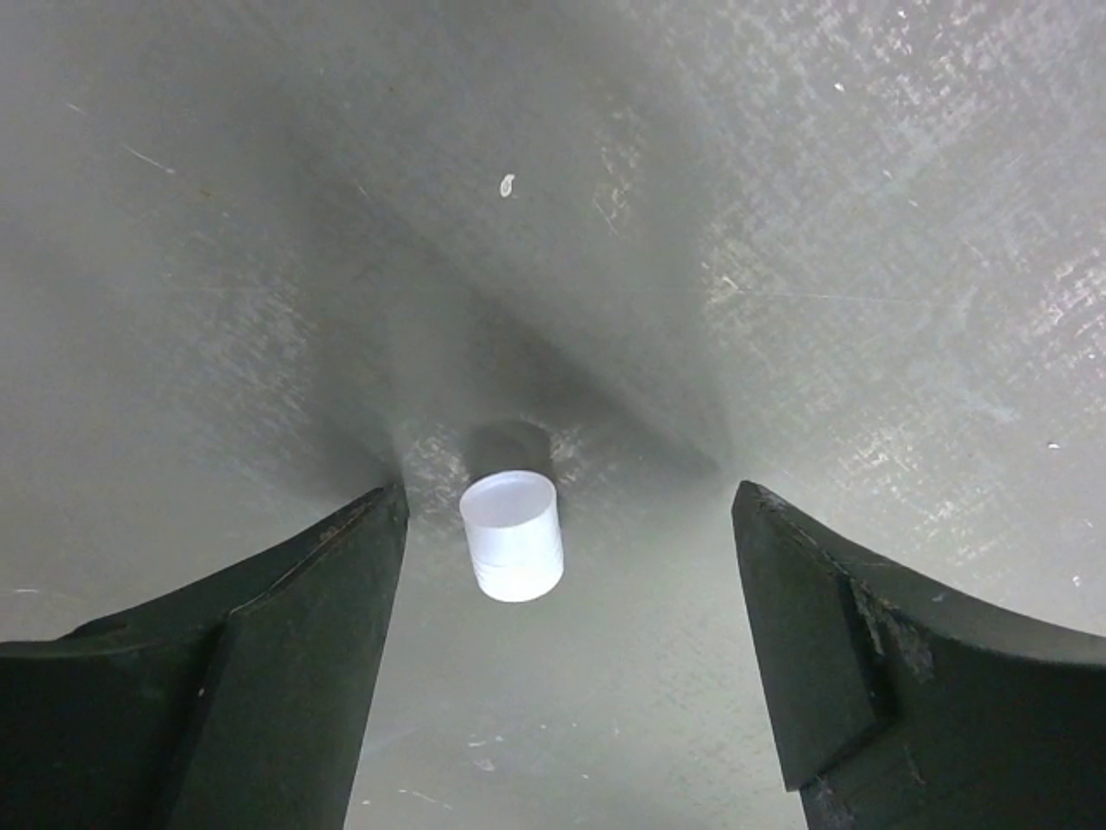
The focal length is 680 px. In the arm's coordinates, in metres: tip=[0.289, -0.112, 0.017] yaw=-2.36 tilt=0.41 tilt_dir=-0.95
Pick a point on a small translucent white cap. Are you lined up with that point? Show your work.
Small translucent white cap: pixel (514, 538)
Where the gripper would land: (566, 502)
Gap right in the image ≈ -0.011 m
Gap up in the image ≈ 0.000 m
Image right, in the arm's axes = (cos(yaw), sin(yaw)) = (cos(-2.36), sin(-2.36)) = (-0.710, -0.704)
Image up, in the arm's axes = (-sin(yaw), cos(yaw)) = (0.704, -0.710)
Move = gap right * image right + gap up * image up = -0.011 * (-0.710, -0.704) + 0.000 * (0.704, -0.710) = (0.008, 0.008) m
Goal = tip + move = (0.289, -0.112) + (0.008, 0.008) = (0.297, -0.104) m
Distance to move = sqrt(0.008^2 + 0.008^2) = 0.011 m
Lined up (within 0.02 m)? 0.011 < 0.02, so yes
